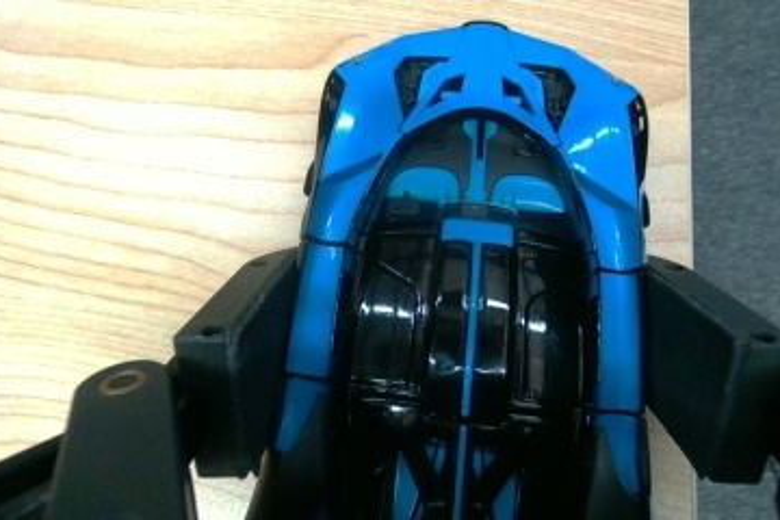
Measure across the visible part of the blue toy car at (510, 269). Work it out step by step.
Actual size ≈ 5.7 cm
Edges: (300, 269), (642, 269)
Size in the image = 642 - 300 = 342 px
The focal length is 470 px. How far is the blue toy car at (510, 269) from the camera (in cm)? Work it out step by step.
Distance from the camera = focal length · actual size / size in the image = 470 · 5.7 / 342 = 7.8 cm
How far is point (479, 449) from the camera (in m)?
0.073
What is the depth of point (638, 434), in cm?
7.3
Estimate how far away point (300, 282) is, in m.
0.080
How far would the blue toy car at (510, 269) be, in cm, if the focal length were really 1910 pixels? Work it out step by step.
Distance from the camera = focal length · actual size / size in the image = 1910 · 5.7 / 342 = 31.8 cm
